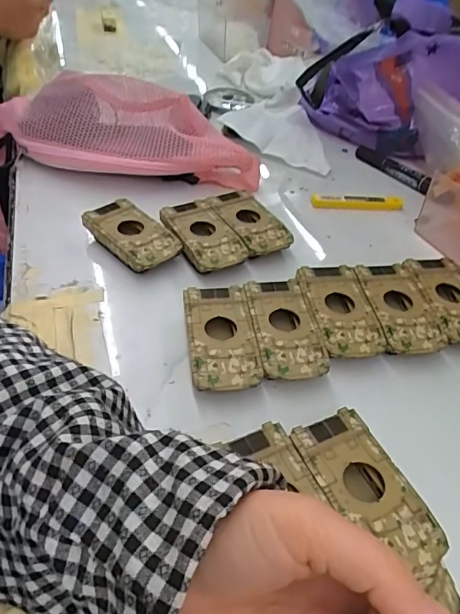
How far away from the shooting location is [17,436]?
0.714ft

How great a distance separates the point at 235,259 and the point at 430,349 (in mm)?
178

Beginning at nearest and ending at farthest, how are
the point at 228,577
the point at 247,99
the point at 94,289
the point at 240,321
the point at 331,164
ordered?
the point at 228,577 → the point at 240,321 → the point at 94,289 → the point at 331,164 → the point at 247,99

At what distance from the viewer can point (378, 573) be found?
0.506ft

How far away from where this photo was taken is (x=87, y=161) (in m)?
0.518

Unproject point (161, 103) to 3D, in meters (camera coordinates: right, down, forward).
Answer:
(-0.078, -0.234, 0.545)

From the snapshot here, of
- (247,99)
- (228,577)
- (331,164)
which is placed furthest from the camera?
(247,99)

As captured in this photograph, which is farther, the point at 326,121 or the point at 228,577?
the point at 326,121

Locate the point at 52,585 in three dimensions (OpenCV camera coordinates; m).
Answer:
(-0.075, 0.118, 0.201)

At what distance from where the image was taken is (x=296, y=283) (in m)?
0.398

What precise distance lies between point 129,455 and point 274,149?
50.5cm

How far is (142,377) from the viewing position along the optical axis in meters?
0.351

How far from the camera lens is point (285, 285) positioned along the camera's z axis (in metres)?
0.397

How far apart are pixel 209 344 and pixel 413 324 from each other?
164 millimetres

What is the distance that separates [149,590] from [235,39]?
91.7 centimetres

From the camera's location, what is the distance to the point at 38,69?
0.740 meters

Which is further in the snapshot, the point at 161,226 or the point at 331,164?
the point at 331,164

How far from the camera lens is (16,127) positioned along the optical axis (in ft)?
1.775

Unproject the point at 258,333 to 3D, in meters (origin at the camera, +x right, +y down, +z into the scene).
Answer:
(0.022, 0.020, 0.355)

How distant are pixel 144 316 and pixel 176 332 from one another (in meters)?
0.036

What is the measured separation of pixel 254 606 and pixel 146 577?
0.059m

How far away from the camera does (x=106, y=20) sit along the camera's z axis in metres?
0.943
